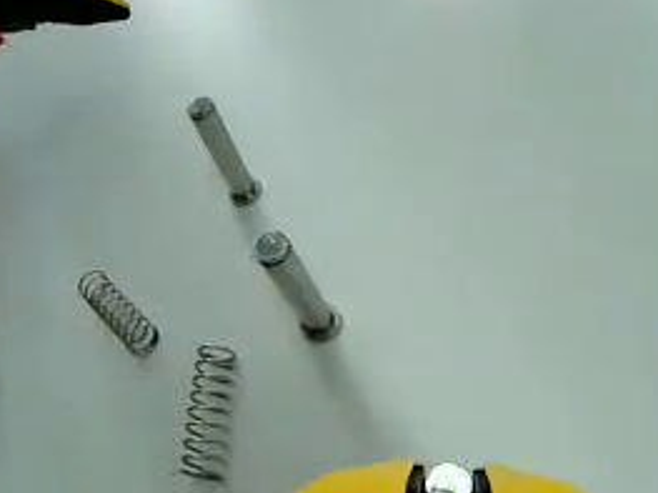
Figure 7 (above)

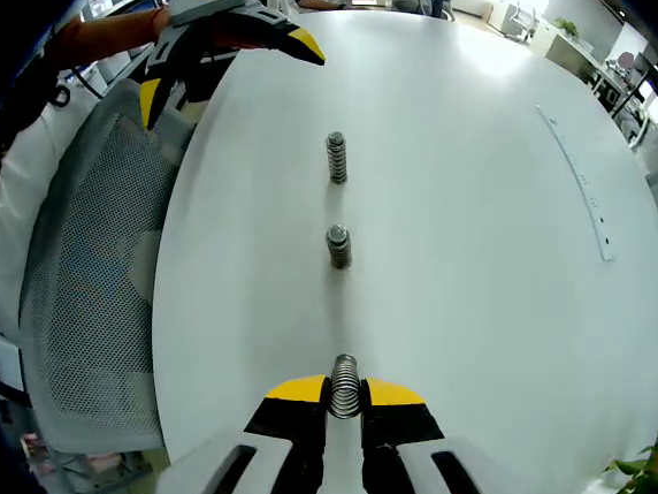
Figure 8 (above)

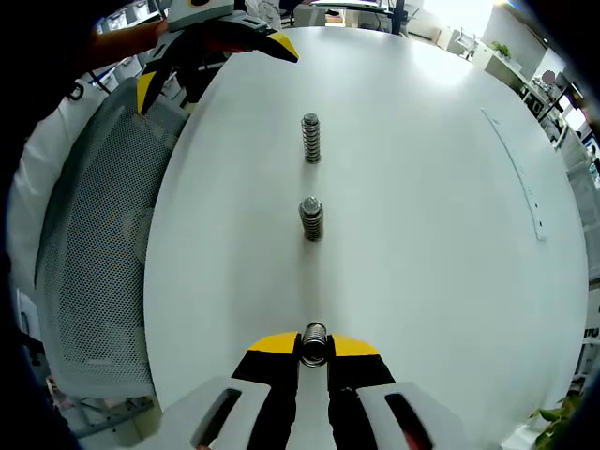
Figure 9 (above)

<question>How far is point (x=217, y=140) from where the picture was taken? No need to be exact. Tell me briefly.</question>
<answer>The camera is separated from point (x=217, y=140) by 21cm.</answer>
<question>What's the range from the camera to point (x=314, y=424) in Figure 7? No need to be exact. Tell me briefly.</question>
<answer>Measured from the camera, point (x=314, y=424) in Figure 7 is 19cm away.</answer>
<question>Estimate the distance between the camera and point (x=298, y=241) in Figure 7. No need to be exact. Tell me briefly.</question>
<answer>The depth of point (x=298, y=241) in Figure 7 is 23cm.</answer>
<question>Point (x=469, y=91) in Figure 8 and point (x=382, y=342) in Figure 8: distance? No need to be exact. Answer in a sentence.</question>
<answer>Point (x=382, y=342) in Figure 8 lies at a distance from point (x=469, y=91) in Figure 8 of about 37cm.</answer>
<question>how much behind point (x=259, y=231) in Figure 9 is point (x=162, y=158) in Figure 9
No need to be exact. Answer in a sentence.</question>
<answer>How much farther point (x=162, y=158) in Figure 9 is than point (x=259, y=231) in Figure 9 from the camera: 5cm.</answer>
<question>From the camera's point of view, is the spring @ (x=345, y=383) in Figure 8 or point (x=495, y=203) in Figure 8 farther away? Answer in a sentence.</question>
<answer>Comparing point (x=495, y=203) in Figure 8 with the spring @ (x=345, y=383) in Figure 8, the object at greater depth is point (x=495, y=203) in Figure 8.</answer>
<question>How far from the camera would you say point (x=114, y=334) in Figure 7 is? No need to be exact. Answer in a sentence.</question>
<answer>The range from the camera to point (x=114, y=334) in Figure 7 is 23cm.</answer>
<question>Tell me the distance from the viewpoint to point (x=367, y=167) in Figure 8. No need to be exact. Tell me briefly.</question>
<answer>The depth of point (x=367, y=167) in Figure 8 is 23cm.</answer>
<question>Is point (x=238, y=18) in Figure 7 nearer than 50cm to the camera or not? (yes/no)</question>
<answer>Yes</answer>
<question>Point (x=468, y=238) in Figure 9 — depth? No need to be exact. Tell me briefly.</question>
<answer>Point (x=468, y=238) in Figure 9 lies at roughly 16cm from the camera.</answer>
